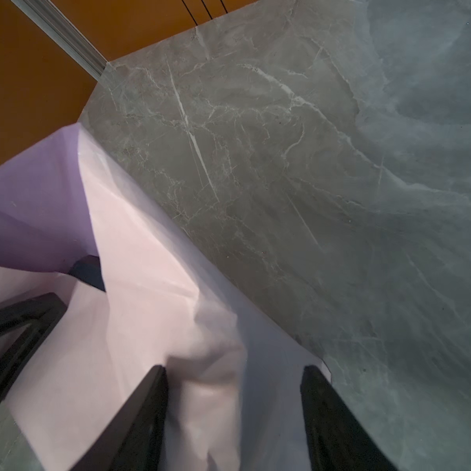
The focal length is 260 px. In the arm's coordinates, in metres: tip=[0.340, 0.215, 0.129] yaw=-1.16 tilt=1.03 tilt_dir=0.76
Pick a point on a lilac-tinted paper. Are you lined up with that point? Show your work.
Lilac-tinted paper: at (16, 221)
Going straight down, the gripper lands at: (232, 378)
Offset right in the image ≈ -0.096 m
Offset up in the image ≈ 0.065 m
Image right, in the arm's axes = (cos(yaw), sin(yaw)) = (cos(-1.16), sin(-1.16)) = (0.399, -0.917)
Image up, in the arm's axes = (-sin(yaw), cos(yaw)) = (0.917, 0.399)
Move = offset right × image right + offset up × image up = -0.096 × (0.399, -0.917) + 0.065 × (0.917, 0.399) = (0.021, 0.114) m
Goal = tip + move = (0.340, 0.215) + (0.021, 0.114) = (0.361, 0.329) m
Distance to move = √(0.021² + 0.114²) = 0.116 m
Lined up (within 0.02 m)? 0.116 ≥ 0.02, so no
